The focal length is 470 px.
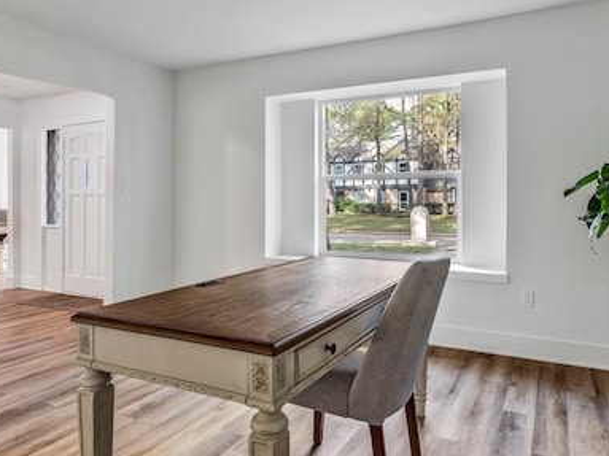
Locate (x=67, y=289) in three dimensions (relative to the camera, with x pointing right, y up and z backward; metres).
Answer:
(-2.90, -0.75, -5.83)

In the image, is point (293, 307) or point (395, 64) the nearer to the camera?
point (293, 307)

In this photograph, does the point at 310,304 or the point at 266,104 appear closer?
the point at 310,304

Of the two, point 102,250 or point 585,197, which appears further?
point 102,250

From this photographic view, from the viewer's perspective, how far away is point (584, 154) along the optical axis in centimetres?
307

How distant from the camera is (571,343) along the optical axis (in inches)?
124

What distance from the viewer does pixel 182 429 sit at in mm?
2373

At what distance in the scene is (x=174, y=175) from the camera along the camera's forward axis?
4.89 metres

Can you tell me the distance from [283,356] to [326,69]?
324cm

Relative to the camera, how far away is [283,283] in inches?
78.1

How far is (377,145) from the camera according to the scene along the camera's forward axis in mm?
4098

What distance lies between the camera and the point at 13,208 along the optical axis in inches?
243

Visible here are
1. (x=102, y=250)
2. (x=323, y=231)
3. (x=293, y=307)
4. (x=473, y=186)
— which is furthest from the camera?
(x=102, y=250)

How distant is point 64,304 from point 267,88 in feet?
10.7

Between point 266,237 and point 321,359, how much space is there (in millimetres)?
2995

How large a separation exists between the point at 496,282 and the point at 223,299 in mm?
2385

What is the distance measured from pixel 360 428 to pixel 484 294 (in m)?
1.56

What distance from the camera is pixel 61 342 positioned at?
3.77 meters

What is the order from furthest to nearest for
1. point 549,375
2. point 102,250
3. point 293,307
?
point 102,250
point 549,375
point 293,307

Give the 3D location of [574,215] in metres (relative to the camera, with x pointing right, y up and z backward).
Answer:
(1.80, 0.09, -3.11)

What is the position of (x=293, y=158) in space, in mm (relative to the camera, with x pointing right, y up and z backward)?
(-104, 672, -4411)

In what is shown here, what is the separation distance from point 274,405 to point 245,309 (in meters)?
0.41

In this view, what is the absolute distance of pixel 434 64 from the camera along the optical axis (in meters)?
3.51
